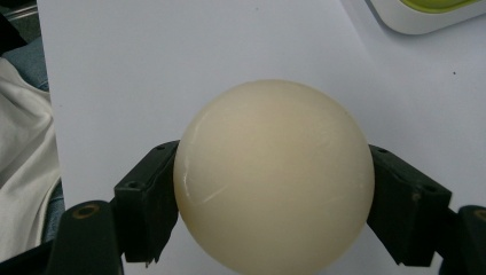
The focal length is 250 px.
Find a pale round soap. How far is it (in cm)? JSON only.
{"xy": [274, 180], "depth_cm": 7.3}
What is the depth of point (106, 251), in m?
0.051
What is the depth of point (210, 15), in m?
0.183
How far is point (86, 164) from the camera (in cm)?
16.1
